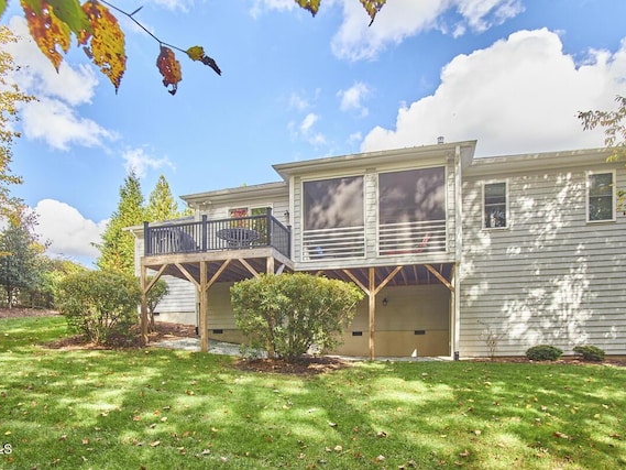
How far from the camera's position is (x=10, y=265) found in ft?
56.7

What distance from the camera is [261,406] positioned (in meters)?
5.32

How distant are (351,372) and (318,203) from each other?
16.7ft

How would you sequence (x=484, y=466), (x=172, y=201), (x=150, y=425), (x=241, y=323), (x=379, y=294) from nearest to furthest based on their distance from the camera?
(x=484, y=466) → (x=150, y=425) → (x=241, y=323) → (x=379, y=294) → (x=172, y=201)

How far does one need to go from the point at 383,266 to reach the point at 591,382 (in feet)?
16.7

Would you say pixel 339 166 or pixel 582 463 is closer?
pixel 582 463

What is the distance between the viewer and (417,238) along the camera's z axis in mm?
10082

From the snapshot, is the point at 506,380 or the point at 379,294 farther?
the point at 379,294

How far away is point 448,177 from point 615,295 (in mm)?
5445

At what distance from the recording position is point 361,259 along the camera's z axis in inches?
400

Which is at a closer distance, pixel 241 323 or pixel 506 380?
pixel 506 380

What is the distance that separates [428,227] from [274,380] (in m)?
5.49

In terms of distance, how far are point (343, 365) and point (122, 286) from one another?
619cm

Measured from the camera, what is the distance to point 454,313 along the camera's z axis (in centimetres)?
983

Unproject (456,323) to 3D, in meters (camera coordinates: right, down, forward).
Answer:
(3.88, 2.38, 9.73)

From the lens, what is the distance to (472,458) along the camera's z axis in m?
3.85

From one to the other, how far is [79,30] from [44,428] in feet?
16.7

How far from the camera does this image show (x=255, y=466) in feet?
12.1

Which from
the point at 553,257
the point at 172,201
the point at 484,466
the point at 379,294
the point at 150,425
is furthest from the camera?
the point at 172,201

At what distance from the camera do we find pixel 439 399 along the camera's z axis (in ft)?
18.9

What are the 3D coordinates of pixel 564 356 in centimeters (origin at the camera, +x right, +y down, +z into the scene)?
(678, 325, 956)

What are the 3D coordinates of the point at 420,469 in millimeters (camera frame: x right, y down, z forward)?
(1091, 2365, 3644)

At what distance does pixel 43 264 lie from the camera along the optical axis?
767 inches
